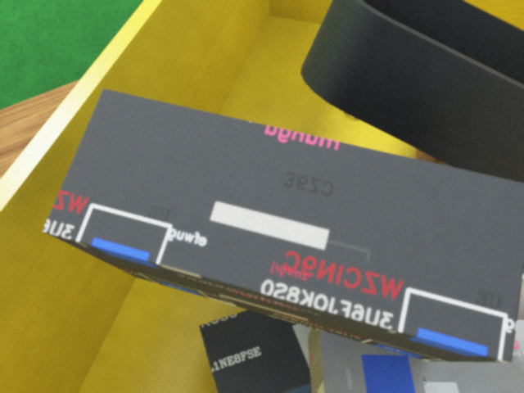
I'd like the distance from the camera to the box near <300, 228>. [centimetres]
~17.2 cm
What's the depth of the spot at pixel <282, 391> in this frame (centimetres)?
~27.5 cm
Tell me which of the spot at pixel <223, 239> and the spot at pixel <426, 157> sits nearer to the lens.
the spot at pixel <223, 239>
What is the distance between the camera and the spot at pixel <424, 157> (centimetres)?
~44.1 cm
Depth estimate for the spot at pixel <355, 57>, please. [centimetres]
~26.2 cm
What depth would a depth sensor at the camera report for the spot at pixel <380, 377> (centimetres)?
~24.7 cm
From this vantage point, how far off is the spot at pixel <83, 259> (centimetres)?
~29.7 cm
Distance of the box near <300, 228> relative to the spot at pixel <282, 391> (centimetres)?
~14.2 cm
